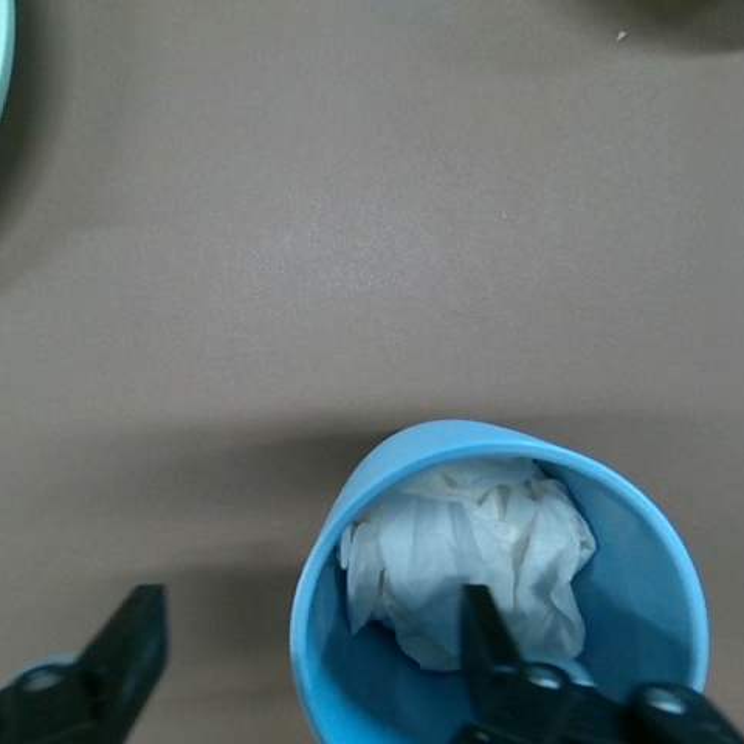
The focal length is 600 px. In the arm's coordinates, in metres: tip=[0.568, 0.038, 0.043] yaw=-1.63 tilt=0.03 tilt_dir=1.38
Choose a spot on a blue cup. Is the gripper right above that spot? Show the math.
Blue cup: at (365, 693)
Going straight down, the gripper lands at: (312, 605)
Error right in the picture ~ 0.014 m
Error up in the picture ~ -0.013 m
Picture right, in the arm's axes = (cos(yaw), sin(yaw)) = (cos(-1.63), sin(-1.63)) = (-0.059, -0.998)
Picture up, in the arm's axes = (-sin(yaw), cos(yaw)) = (0.998, -0.059)
Move = error right * picture right + error up * picture up = 0.014 * (-0.059, -0.998) + (-0.013) * (0.998, -0.059) = (-0.014, -0.013) m
Goal = tip + move = (0.568, 0.038) + (-0.014, -0.013) = (0.554, 0.025) m
Length of the move = sqrt((-0.014)**2 + (-0.013)**2) = 0.019 m
Lined up (within 0.02 m)? 0.019 < 0.02, so yes
